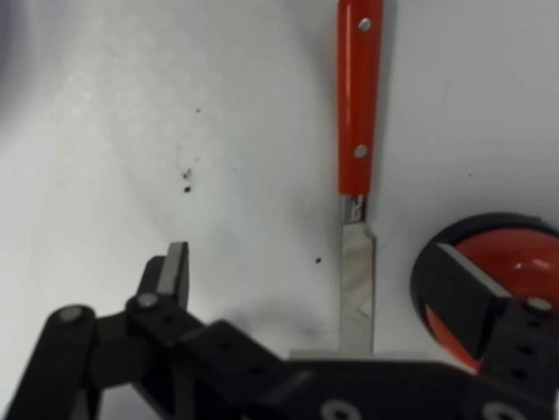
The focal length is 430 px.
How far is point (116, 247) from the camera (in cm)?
24.0
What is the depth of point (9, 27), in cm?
21.7
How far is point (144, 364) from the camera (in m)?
0.115
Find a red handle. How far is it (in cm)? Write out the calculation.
Pixel: (363, 95)
Endpoints: (338, 96), (376, 98)
Size in the image = sqrt((376 - 338)**2 + (98 - 96)**2) = 38 px
Actual size ~ 1.6 cm
Depth = focal length * actual size / size in the image = 430 * 1.6 / 38 = 18.1 cm
